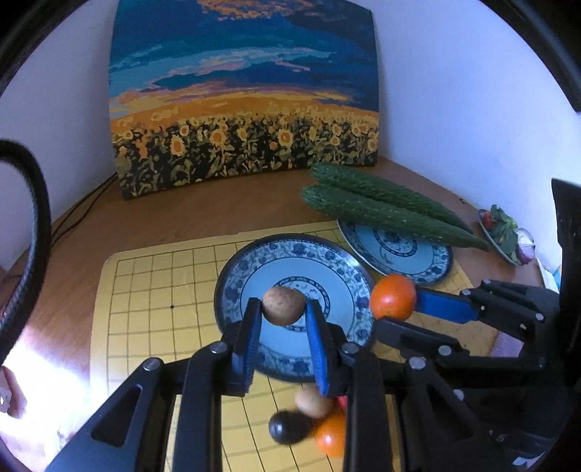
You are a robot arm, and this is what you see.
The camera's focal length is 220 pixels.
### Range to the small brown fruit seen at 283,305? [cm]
11.2

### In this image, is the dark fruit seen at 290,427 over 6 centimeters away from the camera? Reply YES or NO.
YES

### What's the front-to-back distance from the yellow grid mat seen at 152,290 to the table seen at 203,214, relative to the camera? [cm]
8.5

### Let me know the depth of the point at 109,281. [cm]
18.6

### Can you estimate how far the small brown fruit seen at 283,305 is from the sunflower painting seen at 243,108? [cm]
30.4

